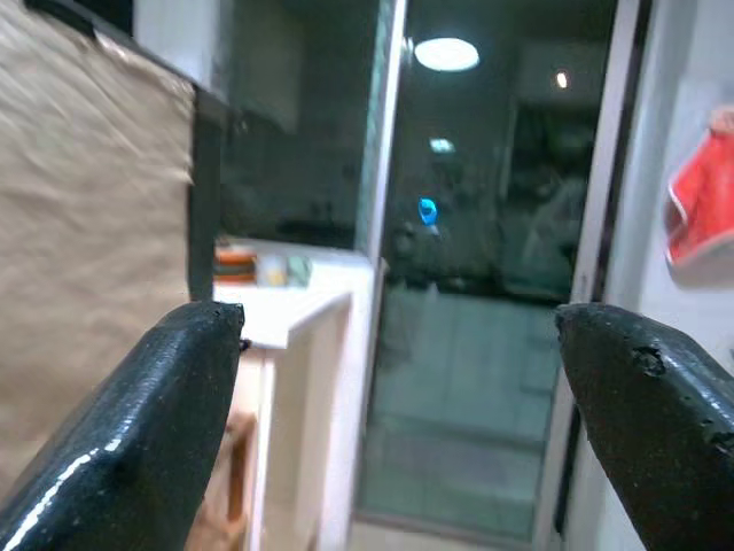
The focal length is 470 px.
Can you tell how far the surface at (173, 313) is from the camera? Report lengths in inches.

3.3 in.

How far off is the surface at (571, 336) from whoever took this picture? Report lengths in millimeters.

94 mm.

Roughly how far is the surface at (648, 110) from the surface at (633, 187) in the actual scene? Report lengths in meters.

0.170 m.

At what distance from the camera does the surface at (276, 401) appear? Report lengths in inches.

30.4 in.

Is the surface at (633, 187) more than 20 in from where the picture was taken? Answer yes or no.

Yes.

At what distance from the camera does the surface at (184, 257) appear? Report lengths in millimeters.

508 mm.

